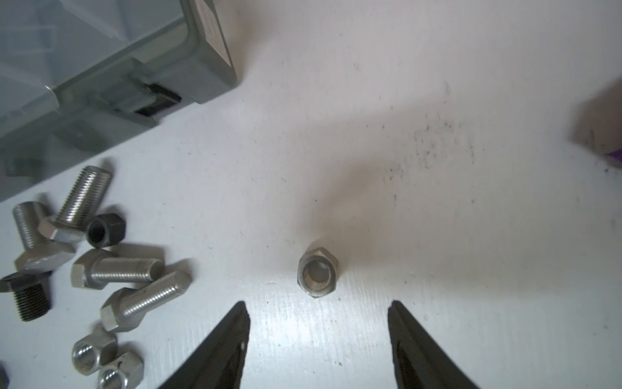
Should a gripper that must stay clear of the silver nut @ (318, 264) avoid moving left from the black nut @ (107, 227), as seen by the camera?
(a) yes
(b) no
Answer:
b
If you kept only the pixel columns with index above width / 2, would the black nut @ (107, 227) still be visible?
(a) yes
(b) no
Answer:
b
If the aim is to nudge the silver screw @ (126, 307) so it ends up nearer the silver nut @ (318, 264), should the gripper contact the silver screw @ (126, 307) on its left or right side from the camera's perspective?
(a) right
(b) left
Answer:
b
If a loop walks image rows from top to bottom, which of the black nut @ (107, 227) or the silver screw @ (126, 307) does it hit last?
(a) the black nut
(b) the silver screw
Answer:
b
